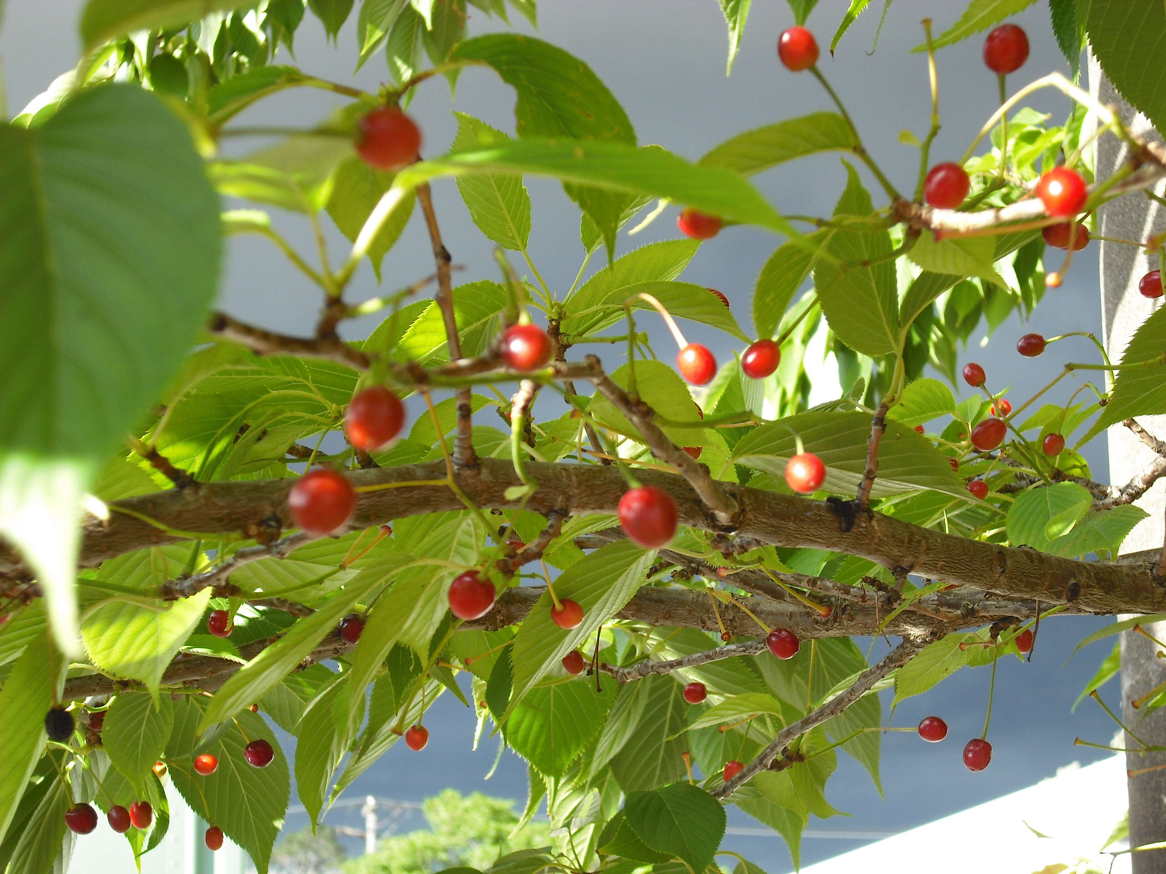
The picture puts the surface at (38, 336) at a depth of 192 mm.
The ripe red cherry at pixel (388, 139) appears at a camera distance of 233 mm.
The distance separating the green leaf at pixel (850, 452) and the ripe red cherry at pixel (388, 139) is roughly 201 mm.
